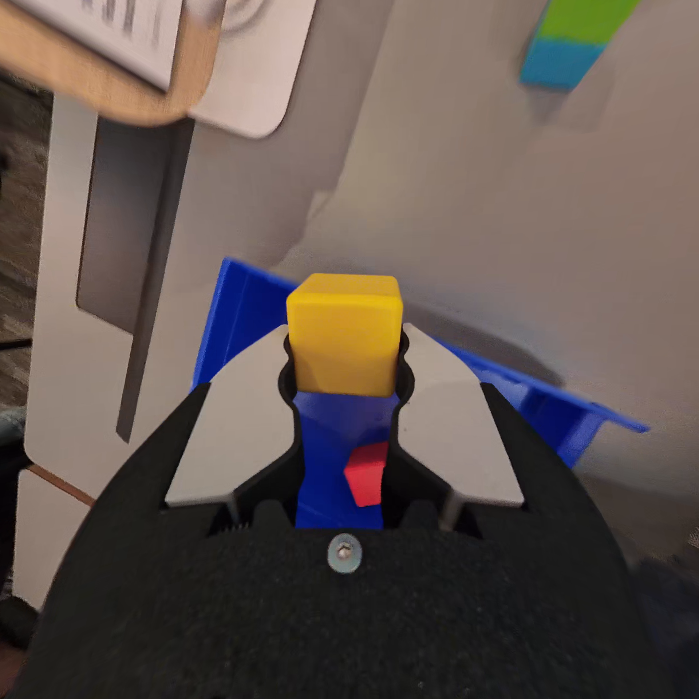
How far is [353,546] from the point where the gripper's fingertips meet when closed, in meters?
0.102

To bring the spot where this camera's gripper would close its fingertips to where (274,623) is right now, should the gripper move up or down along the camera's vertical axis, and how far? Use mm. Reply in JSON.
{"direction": "down", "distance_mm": 48}

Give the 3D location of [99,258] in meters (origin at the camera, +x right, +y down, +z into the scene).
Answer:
(-0.299, -0.109, 0.351)

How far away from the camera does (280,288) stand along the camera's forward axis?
0.919 feet

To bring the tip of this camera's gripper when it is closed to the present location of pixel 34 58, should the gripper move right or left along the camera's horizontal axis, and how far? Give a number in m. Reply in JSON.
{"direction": "left", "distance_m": 0.136}

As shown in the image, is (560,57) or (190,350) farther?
(190,350)

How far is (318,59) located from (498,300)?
0.866 feet

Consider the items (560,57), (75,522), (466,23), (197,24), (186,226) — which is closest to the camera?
(197,24)

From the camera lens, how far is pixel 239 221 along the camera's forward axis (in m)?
0.302

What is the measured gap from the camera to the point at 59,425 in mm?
422

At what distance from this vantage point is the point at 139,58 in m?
0.146

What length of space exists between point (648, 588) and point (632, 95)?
41.9cm

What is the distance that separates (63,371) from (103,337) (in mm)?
94

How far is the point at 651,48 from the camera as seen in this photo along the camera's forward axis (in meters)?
0.207

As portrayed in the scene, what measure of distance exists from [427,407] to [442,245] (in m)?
0.219

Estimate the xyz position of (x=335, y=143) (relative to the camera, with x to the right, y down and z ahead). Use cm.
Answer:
(-1.2, -18.7, 26.7)

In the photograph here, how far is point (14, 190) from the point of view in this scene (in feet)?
4.105

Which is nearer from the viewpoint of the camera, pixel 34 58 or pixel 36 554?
pixel 34 58

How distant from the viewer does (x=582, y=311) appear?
0.247 m

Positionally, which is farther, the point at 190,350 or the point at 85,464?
the point at 85,464

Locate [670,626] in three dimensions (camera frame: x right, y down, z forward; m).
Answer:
(0.298, 0.257, 0.272)

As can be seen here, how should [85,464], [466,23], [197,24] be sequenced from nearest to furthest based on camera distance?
[197,24]
[466,23]
[85,464]

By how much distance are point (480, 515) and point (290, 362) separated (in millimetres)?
70

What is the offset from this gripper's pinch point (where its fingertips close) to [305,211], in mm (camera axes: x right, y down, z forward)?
(-41, -125, 141)

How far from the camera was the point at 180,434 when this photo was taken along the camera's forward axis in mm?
75

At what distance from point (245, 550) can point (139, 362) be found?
40.1cm

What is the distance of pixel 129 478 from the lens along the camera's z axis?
0.212 feet
